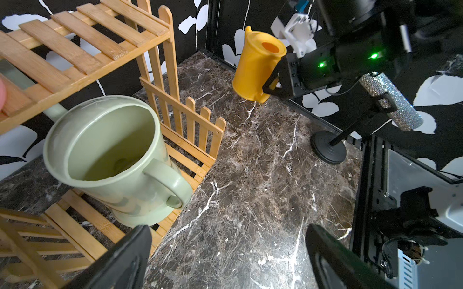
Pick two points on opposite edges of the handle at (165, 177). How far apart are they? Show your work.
True size ≈ 6.2 cm
Endpoints: (152, 159), (185, 204)
Apparent size = √((185 - 152)² + (204 - 159)²) = 56 px
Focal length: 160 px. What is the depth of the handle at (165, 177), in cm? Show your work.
Depth = focal length · true size / apparent size = 160 · 6.2 / 56 = 17.7 cm
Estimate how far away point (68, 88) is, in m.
0.149
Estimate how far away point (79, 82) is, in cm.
15.4
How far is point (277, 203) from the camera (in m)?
0.412
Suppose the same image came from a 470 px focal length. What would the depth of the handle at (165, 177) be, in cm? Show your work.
Depth = focal length · true size / apparent size = 470 · 6.2 / 56 = 52.0 cm
